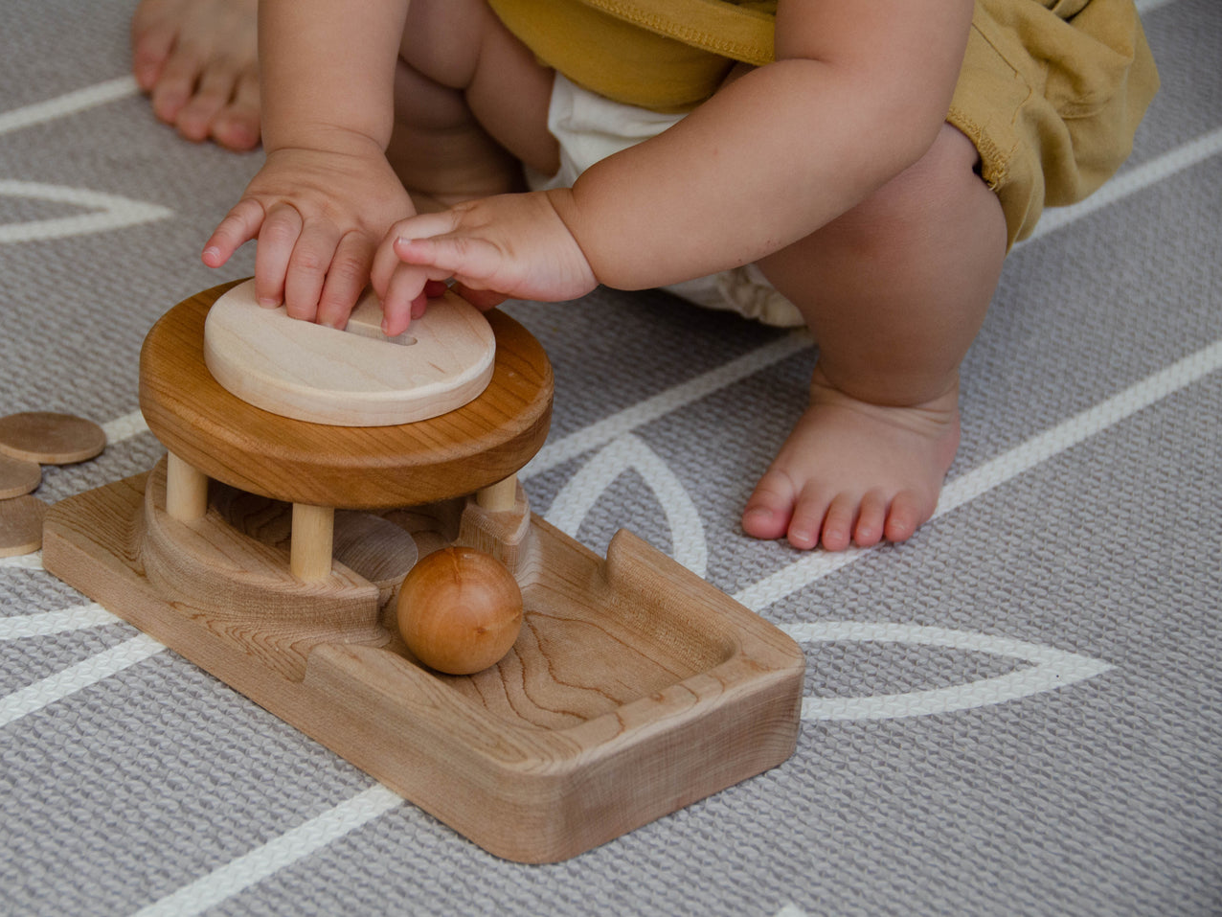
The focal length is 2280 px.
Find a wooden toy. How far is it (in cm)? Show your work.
Location: (338, 564)
Opposite edges: (72, 497), (775, 764)
Apparent span = √((775 - 72)² + (764 - 497)²) = 752 px
Real span ≈ 26.6 cm
Depth = focal length · real span / apparent span = 2280 · 26.6 / 752 = 80.6 cm
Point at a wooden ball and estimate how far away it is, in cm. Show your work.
Location: (459, 609)
Opposite edges: (436, 552), (481, 671)
Apparent span = √((481 - 436)² + (671 - 552)²) = 127 px
Real span ≈ 4.4 cm
Depth = focal length · real span / apparent span = 2280 · 4.4 / 127 = 79.0 cm
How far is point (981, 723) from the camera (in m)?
0.839
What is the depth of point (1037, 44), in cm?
97.8
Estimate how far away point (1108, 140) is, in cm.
102.7
